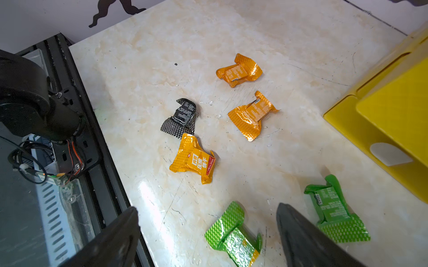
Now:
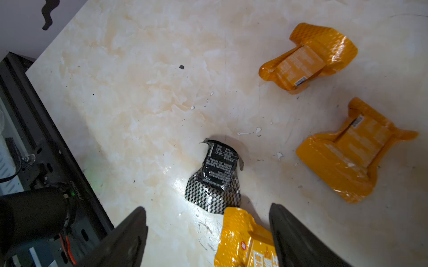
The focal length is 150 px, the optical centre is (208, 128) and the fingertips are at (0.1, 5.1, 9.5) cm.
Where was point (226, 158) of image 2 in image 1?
[189, 108]
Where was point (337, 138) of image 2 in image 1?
[247, 107]
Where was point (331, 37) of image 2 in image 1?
[251, 64]
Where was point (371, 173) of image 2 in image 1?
[259, 126]
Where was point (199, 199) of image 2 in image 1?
[168, 129]
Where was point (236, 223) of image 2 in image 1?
[187, 143]
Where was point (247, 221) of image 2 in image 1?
[194, 142]
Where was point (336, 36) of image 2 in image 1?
[253, 64]
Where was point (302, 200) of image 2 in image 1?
[227, 139]
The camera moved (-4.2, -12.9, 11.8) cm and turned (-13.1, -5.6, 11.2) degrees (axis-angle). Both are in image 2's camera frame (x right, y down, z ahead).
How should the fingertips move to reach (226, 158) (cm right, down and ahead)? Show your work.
In image 1: (189, 108)
Lens distortion: small
Corrected for the turn = (189, 108) rotated by (13.1, 5.6, -11.2) degrees = (196, 75)
Shift in y = 75 - 158 = -83 px
Pixels from centre = 75 - 128 = -53 px
Depth = (focal length * move down - pixels from centre * move ahead) / shift = (150 * (-12.9) - (-53) * 11.8) / (-83) = (-1935 - (-625.4)) / (-83) = -1309.6 / (-83) = 15.8 cm
Right of the camera ~ 1.8 cm
Down from the camera ~ 3.0 cm
From the fingertips = (right, down, depth) - fingertips = (1.8, 3.0, 15.8) - (0.1, 5.1, 9.5) = (1.7, -2.1, 6.3) cm
Between the fingers? no
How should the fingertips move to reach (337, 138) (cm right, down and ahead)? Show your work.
In image 1: (247, 107)
Lens distortion: small
Corrected for the turn = (247, 107) rotated by (13.1, 5.6, -11.2) degrees = (257, 59)
Shift in x = 257 - 337 = -80 px
Pixels from centre = 257 - 208 = 49 px
Depth = (focal length * move right - pixels from centre * move ahead) / shift = (150 * (-4.2) - 49 * 11.8) / (-80) = (-630 - 578.2) / (-80) = -1208.2 / (-80) = 15.1 cm
Right of the camera = (x - centre x) * depth / focal length = (337 - 208) * 15.1 / 150 = 13.0 cm
Down from the camera = (y - centre y) * depth / focal length = (138 - 128) * 15.1 / 150 = 1.0 cm
From the fingertips = (right, down, depth) - fingertips = (13.0, 1.0, 15.1) - (0.1, 5.1, 9.5) = (12.9, -4.1, 5.6) cm
Between the fingers? no
